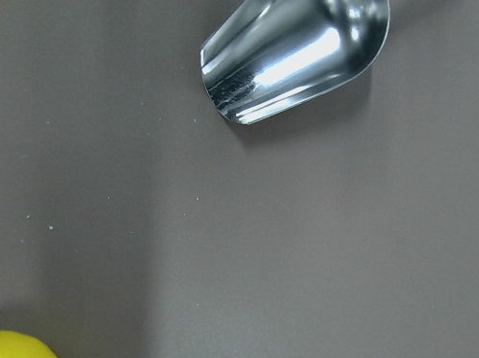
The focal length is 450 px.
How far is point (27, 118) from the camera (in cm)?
35.2
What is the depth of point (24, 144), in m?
0.353
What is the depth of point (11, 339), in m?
0.324
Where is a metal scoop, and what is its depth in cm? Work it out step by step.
Position in the image: (292, 60)
Edge pixels: (200, 62), (372, 62)
Apparent span = 372 - 200 = 172 px
Real span ≈ 13.0 cm
Depth = focal length × real span / apparent span = 450 × 13.0 / 172 = 34.0 cm
